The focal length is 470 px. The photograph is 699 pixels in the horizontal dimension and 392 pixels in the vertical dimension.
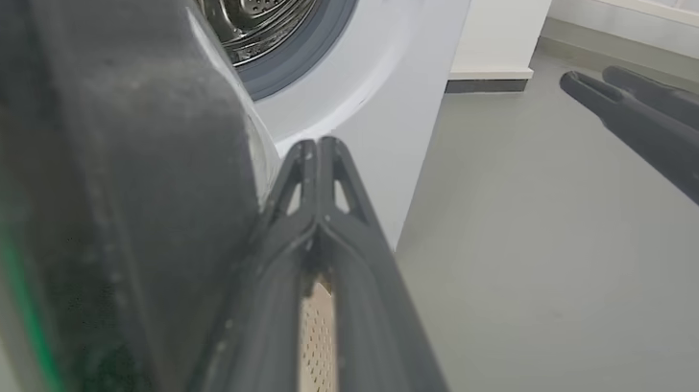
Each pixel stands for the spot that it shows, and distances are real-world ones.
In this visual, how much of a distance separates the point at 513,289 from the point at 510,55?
775 millimetres

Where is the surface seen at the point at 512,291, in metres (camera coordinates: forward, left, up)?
(0.837, -0.271, -0.159)

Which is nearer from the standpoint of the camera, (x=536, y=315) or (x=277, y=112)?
(x=277, y=112)

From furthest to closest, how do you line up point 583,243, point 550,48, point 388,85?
point 550,48, point 583,243, point 388,85

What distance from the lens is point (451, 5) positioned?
51.7 centimetres

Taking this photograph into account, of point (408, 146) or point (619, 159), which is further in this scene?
point (619, 159)

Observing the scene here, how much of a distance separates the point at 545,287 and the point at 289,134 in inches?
21.44

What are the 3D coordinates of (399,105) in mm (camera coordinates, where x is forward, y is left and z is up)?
(595, -63, 115)

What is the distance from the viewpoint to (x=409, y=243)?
2.885ft

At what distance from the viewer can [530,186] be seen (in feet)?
3.508

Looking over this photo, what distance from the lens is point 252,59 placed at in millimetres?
555

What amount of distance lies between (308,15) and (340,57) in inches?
2.45

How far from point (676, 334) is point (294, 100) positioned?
73.1 centimetres

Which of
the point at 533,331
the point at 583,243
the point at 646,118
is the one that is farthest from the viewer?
the point at 583,243

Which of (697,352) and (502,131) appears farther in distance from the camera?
(502,131)

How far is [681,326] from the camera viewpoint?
0.827 m

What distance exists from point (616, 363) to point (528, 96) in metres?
0.858

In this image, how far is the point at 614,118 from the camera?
8.07 inches

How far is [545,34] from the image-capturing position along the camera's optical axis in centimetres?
172.7

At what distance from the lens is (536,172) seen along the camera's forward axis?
1.113 metres

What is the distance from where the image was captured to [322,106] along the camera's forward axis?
1.909 feet

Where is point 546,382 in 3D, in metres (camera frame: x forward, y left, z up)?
(0.718, -0.277, -0.262)

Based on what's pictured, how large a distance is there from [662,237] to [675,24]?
3.567 feet
